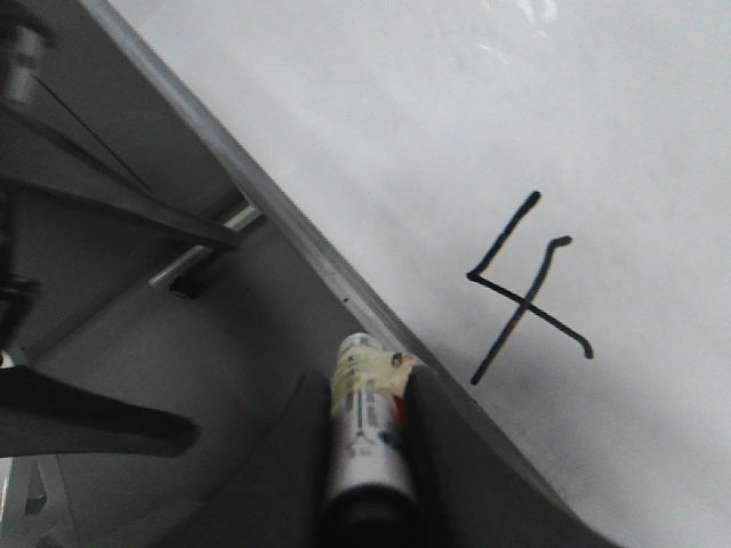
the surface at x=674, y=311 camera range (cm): 18.5
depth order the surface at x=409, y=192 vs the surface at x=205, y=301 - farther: surface at x=205, y=301
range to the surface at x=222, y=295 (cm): 131.6
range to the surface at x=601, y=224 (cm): 19.5
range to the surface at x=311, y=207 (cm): 29.6
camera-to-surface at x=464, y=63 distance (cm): 21.6
